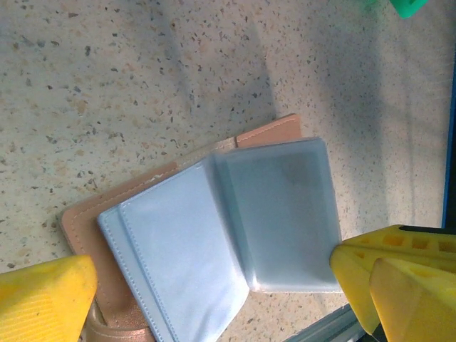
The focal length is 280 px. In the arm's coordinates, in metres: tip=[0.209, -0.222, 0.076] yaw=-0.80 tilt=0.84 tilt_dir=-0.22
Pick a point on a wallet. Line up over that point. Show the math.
Wallet: pixel (244, 221)
Spot straight below the gripper: (155, 237)
Offset right in the picture: about 0.054 m
Offset up in the picture: about 0.000 m
Picture right, in the arm's axes = (cos(yaw), sin(yaw)) = (cos(-0.80), sin(-0.80)) = (0.697, -0.717)
Picture up, in the arm's axes = (-sin(yaw), cos(yaw)) = (0.717, 0.697)
Move = offset right * picture right + offset up * picture up = 0.054 * (0.697, -0.717) + 0.000 * (0.717, 0.697) = (0.038, -0.039) m
Goal = tip + move = (0.209, -0.222) + (0.038, -0.039) = (0.247, -0.261) m
Distance to move = sqrt(0.038^2 + (-0.039)^2) = 0.054 m
Already lined up (within 0.02 m)? 0.054 >= 0.02, so no
